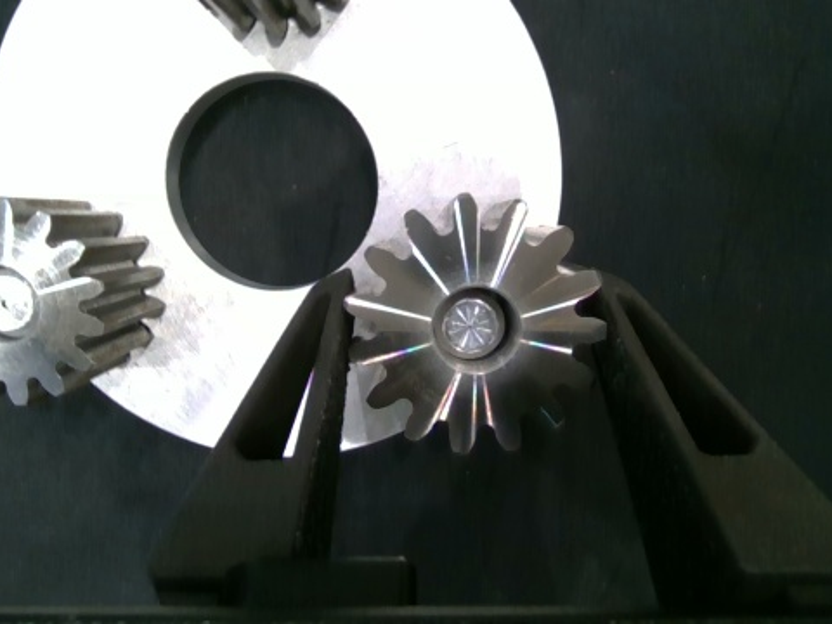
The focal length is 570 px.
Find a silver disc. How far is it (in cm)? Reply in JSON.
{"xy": [110, 63], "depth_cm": 13.0}
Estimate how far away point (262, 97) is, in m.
0.137
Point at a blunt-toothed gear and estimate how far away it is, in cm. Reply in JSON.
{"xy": [33, 304], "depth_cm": 11.0}
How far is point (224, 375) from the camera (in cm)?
14.1
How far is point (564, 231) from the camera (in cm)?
10.2
